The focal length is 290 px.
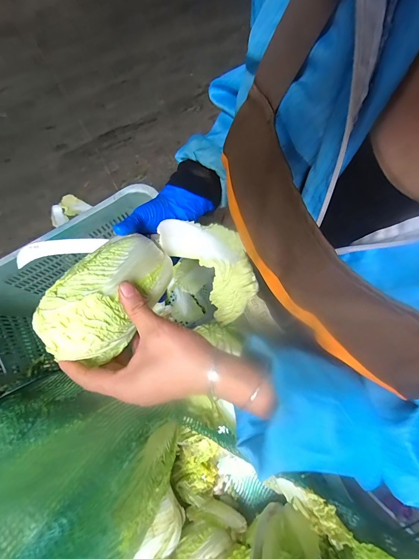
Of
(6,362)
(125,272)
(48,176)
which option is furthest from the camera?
(48,176)

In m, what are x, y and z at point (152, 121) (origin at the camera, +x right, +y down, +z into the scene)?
(-0.318, -0.877, 1.622)

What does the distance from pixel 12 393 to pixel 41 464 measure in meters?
0.139

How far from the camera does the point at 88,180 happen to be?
5.143 ft

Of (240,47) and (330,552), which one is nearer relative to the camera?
(330,552)

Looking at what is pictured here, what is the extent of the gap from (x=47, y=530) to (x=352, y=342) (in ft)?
1.102

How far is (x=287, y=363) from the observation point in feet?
0.771

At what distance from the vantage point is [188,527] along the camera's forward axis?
0.424m

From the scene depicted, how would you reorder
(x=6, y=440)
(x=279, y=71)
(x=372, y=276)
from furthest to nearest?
(x=6, y=440)
(x=279, y=71)
(x=372, y=276)

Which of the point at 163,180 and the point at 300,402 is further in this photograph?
the point at 163,180

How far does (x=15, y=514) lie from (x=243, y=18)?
6.913 ft

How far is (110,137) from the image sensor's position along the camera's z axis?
5.340 feet

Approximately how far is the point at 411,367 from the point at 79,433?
0.345 m

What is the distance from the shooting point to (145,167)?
1.570 metres

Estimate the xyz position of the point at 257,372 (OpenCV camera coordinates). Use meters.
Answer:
(0.039, 0.075, 0.237)

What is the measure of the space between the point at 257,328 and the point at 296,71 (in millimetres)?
240

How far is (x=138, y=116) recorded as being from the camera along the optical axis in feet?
5.387

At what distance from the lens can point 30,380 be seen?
0.446 m

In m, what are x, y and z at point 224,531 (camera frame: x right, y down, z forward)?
(0.020, 0.351, 0.407)

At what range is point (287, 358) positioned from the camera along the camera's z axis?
0.240 meters

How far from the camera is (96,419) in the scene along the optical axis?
0.359 metres

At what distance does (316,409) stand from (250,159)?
19.7cm

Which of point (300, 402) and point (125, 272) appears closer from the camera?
point (300, 402)
